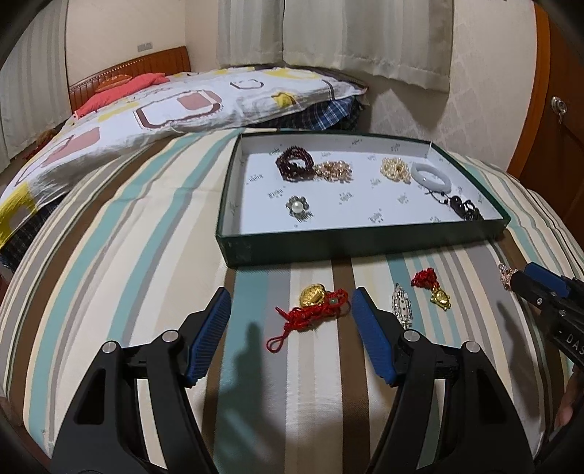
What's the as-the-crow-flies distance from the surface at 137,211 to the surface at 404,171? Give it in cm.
34.5 cm.

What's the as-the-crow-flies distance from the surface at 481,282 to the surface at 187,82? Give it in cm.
130.7 cm.

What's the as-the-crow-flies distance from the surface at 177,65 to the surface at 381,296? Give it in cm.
275.9 cm.

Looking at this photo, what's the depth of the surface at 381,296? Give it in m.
0.156 m.

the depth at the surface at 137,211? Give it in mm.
220 mm.

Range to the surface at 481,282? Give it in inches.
6.3 in.

